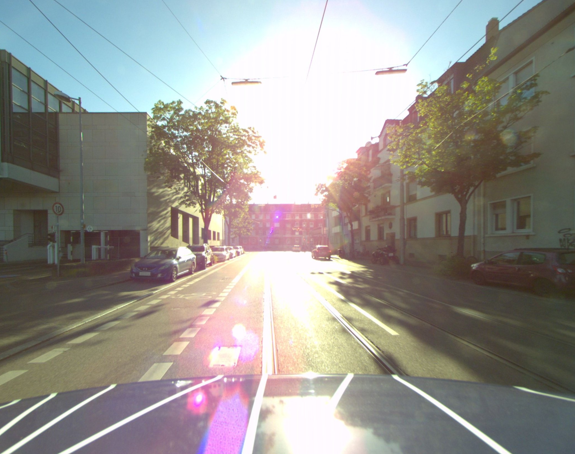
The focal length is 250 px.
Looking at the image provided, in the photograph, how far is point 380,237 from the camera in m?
28.4

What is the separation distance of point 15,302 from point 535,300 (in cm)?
1558

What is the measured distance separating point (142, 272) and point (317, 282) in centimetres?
726

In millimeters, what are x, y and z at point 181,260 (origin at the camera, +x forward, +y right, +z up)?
(11410, -5051, -1605)

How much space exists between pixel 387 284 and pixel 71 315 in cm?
1054

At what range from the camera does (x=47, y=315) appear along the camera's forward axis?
5.41 meters

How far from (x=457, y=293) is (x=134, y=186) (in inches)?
822

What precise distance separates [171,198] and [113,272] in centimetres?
1296

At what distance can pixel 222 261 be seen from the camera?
24598mm

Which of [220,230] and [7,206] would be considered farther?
[220,230]

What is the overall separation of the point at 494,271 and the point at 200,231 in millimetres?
31242

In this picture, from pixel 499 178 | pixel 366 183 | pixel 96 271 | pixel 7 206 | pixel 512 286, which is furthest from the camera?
pixel 366 183

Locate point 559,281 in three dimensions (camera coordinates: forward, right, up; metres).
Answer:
(7.93, 7.75, -1.62)

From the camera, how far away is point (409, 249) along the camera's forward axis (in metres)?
22.4

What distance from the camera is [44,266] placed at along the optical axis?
15.1 metres

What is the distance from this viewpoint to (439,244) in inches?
732

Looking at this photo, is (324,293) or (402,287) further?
(402,287)

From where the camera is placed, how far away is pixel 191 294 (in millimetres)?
8515

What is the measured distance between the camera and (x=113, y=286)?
30.1 feet

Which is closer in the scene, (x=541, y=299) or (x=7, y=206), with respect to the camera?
(x=541, y=299)

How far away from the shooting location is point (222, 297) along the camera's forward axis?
793cm

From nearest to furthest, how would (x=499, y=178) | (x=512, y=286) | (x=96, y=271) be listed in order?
(x=512, y=286), (x=96, y=271), (x=499, y=178)

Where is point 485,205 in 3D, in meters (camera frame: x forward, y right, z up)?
(15.09, 10.72, 1.07)
